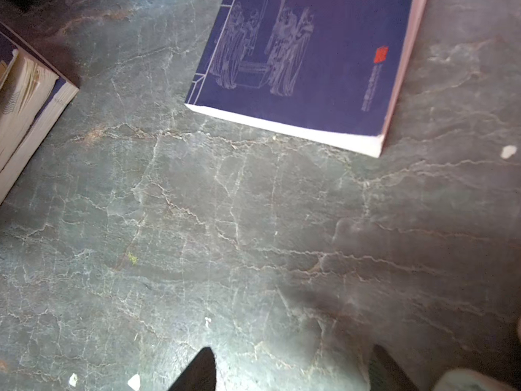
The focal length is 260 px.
What translation, sideways and vertical only, points the jaws at the book at pixel [301, 70]?
A: 1 centimetre to the right, 9 centimetres up B: 1 centimetre to the right, 9 centimetres down
-> A: 1 centimetre to the right, 9 centimetres up
Tell me how far into the scene the book at pixel [301, 70] sits, measured from the camera.
A: 15 centimetres B: 26 centimetres C: 45 centimetres
-> A: 15 centimetres
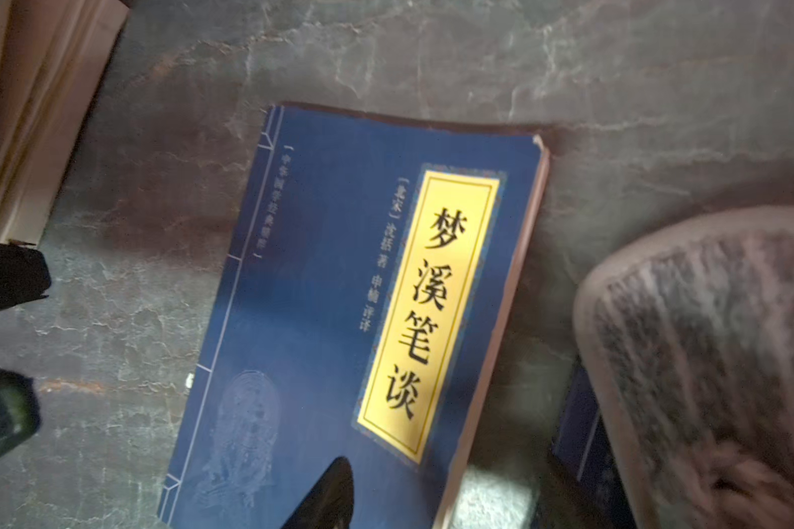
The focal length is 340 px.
What translation, sideways and vertical only, points the jaws at the book at pixel [382, 234]?
A: 3 centimetres to the left, 4 centimetres up B: 3 centimetres to the right, 4 centimetres up C: 3 centimetres to the left, 4 centimetres down D: 3 centimetres to the right, 4 centimetres down
-> A: 3 centimetres to the left, 4 centimetres up
Tell me how far into the scene the book at pixel [382, 234] sits, measured from the camera.
A: 7 centimetres B: 14 centimetres
-> B: 14 centimetres
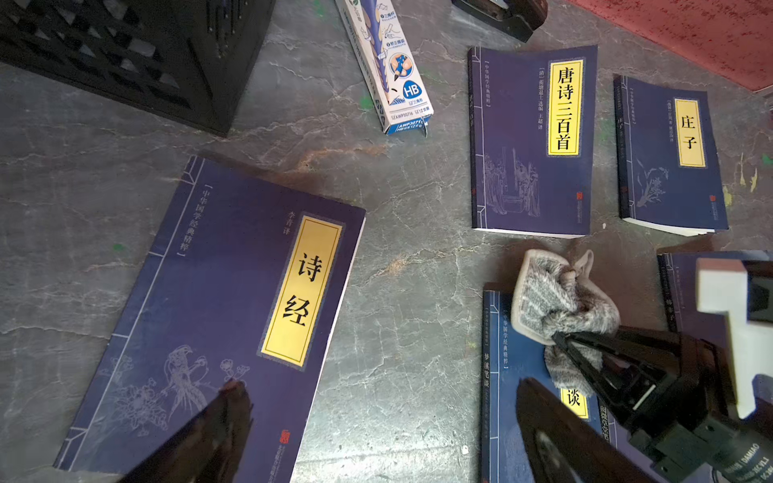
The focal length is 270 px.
What translation, sideways and vertical only, points the jaws at the black stapler at pixel [519, 19]?
A: 15 centimetres to the right, 16 centimetres up B: 15 centimetres to the left, 16 centimetres down C: 15 centimetres to the right, 16 centimetres down D: 15 centimetres to the left, 16 centimetres up
-> A: 15 centimetres to the right, 16 centimetres up
Tell me how far into the scene the dark blue book at pixel [234, 300] sits, measured from the camera.
A: 18 centimetres B: 33 centimetres C: 10 centimetres
-> A: 18 centimetres
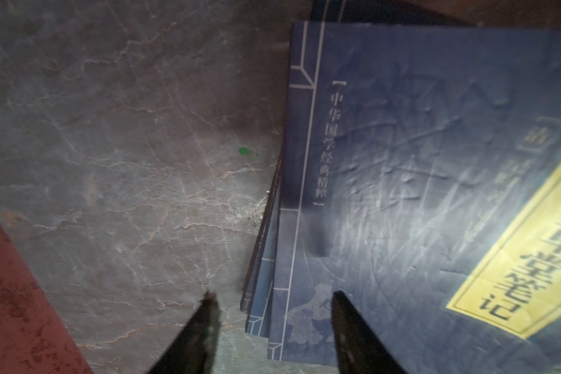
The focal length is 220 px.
What translation, sideways and vertical only, points the jaws at the yellow title label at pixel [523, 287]?
A: 10 centimetres to the right, 1 centimetre up B: 10 centimetres to the left, 1 centimetre up
-> A: 10 centimetres to the right, 1 centimetre up
Tell me how far into the scene the yellow title label sits, measured from the camera.
A: 15 centimetres B: 9 centimetres C: 26 centimetres D: 5 centimetres
-> B: 9 centimetres
